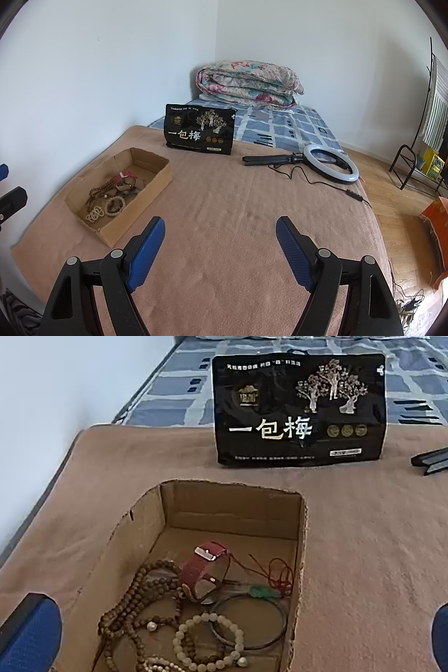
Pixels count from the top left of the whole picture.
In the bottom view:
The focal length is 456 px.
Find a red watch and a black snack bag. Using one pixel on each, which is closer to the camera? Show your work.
Red watch: pixel (204, 571), depth ≈ 38.2 cm
Black snack bag: pixel (299, 420), depth ≈ 59.8 cm
Depths: 38.2 < 59.8
Answer: red watch
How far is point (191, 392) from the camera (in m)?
0.92
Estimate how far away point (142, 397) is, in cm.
91.9
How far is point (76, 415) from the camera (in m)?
0.70
